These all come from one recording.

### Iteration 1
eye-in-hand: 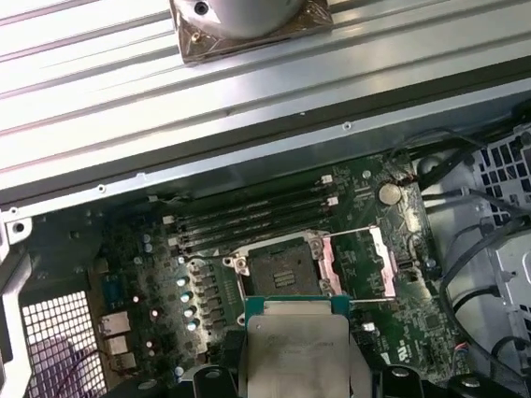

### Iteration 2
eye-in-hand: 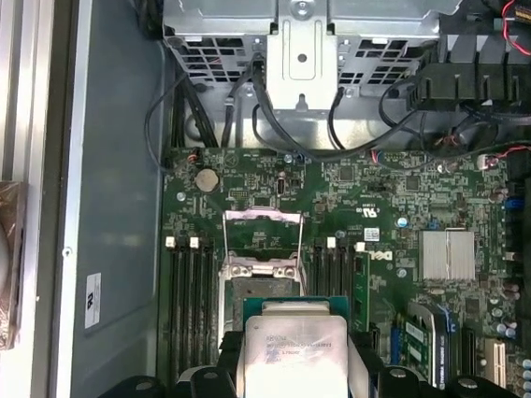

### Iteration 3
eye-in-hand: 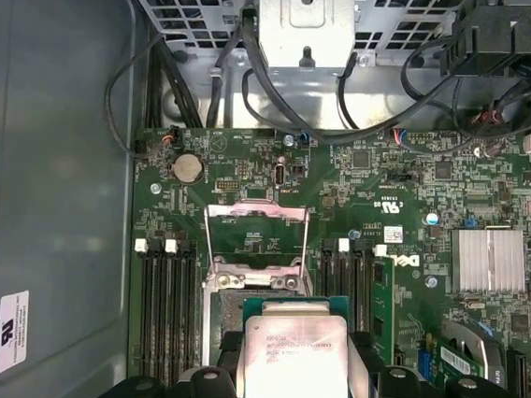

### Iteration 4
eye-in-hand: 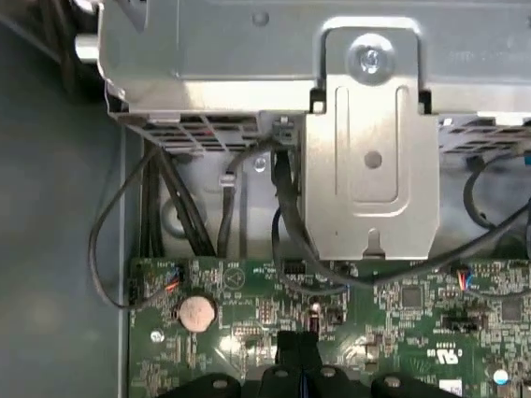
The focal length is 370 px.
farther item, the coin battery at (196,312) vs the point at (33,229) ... the coin battery at (196,312)
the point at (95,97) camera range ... 166 mm
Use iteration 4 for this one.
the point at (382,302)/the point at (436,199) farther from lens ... the point at (382,302)
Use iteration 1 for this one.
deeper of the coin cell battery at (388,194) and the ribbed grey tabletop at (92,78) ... the ribbed grey tabletop
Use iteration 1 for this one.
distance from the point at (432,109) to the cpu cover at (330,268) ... 174 mm
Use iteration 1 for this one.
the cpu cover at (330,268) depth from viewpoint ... 329 mm
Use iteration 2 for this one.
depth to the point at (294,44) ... 254 mm
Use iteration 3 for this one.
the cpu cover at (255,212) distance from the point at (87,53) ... 139 mm
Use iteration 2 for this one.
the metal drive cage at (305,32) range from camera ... 254 mm
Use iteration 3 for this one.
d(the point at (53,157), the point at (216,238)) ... 118 mm
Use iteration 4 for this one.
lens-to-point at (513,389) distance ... 205 mm
